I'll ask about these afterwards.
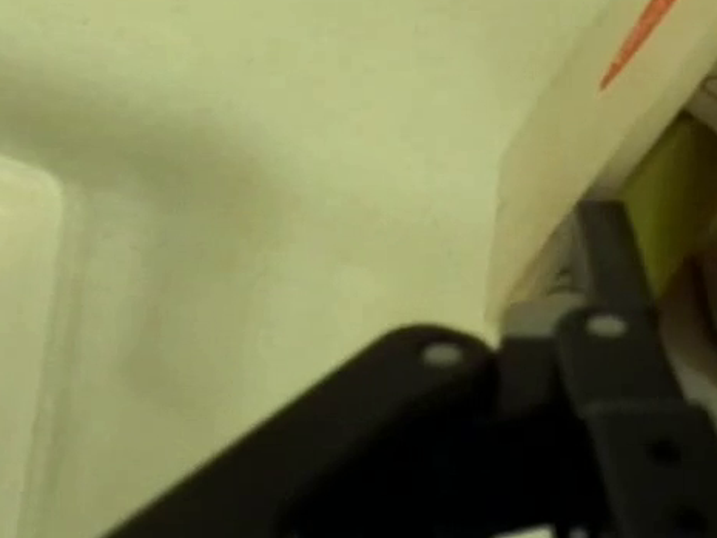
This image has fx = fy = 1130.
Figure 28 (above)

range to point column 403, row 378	117 mm
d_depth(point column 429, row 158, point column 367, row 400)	124 mm
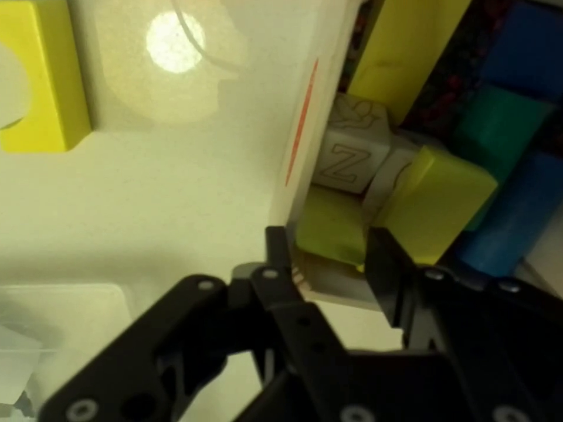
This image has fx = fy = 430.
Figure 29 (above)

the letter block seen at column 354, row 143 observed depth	168 mm
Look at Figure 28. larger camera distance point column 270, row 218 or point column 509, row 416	point column 270, row 218
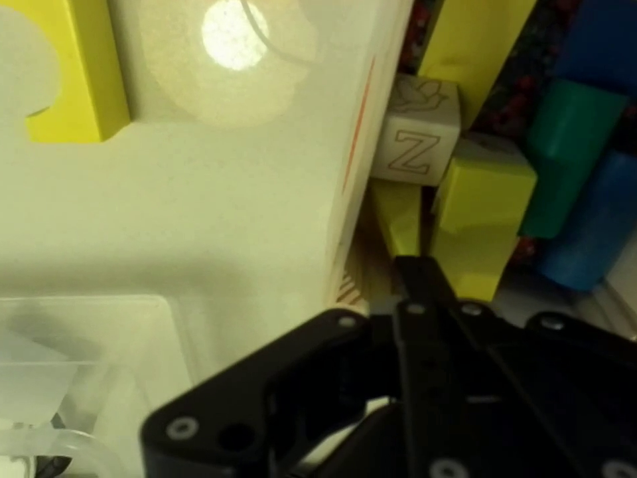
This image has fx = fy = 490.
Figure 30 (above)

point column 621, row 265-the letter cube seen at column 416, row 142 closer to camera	the letter cube seen at column 416, row 142
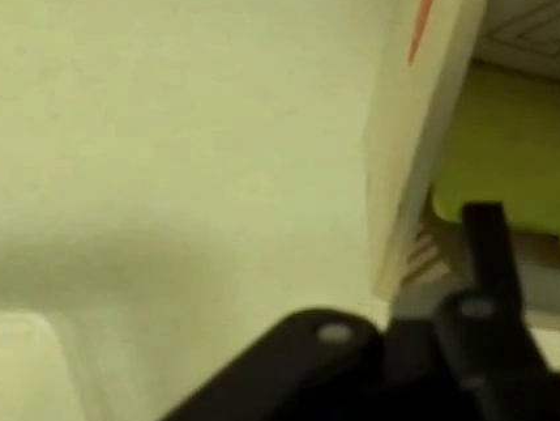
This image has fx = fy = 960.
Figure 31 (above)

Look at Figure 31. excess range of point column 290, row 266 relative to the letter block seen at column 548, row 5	84 mm
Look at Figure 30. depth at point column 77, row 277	262 mm
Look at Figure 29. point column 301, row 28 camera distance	190 mm
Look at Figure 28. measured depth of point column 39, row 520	308 mm
